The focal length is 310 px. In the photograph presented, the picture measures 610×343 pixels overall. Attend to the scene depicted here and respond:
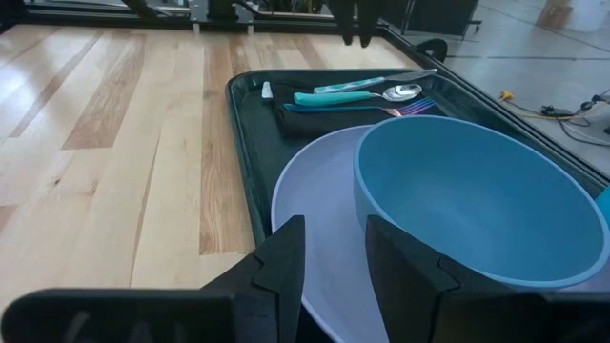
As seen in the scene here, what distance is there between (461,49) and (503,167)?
4.158 m

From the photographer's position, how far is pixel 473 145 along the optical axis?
264 mm

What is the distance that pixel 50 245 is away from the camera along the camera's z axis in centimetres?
22.3

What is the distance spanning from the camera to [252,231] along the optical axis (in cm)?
25.3

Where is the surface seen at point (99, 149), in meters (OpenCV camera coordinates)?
(-0.211, -0.024, 0.313)

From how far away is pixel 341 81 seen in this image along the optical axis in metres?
0.496

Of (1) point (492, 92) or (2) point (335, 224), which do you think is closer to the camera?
(2) point (335, 224)

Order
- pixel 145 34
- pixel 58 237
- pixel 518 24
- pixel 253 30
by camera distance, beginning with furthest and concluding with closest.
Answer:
pixel 518 24 → pixel 253 30 → pixel 145 34 → pixel 58 237

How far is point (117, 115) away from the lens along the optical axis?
0.365m

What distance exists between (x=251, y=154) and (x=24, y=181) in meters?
0.199

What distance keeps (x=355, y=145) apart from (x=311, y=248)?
0.473 ft

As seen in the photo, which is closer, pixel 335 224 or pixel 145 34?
pixel 335 224

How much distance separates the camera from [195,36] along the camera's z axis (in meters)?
0.609

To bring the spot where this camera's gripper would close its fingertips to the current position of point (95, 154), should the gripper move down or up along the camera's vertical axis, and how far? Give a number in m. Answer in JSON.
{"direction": "up", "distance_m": 0.036}

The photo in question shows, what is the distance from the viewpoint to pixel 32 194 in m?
0.258

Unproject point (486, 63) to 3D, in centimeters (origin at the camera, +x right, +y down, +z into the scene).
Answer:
(213.3, -129.9, 364.0)

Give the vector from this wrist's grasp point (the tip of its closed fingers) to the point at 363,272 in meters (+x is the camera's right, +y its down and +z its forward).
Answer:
(0.032, 0.055, 0.121)

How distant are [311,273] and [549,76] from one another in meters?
4.443

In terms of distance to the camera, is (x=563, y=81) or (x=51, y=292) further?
(x=563, y=81)

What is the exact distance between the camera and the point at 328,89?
0.460 m

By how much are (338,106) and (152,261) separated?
30.4 centimetres

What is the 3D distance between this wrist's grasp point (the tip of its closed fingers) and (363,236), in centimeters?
15.5

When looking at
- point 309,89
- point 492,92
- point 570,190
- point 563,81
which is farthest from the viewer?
point 563,81

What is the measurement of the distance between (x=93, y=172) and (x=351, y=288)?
252 millimetres

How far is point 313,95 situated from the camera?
1.361 ft

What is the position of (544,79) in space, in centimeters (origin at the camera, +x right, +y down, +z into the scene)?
(264.4, -103.7, 340.3)

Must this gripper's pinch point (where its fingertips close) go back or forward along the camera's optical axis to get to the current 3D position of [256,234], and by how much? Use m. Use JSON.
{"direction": "forward", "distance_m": 0.127}
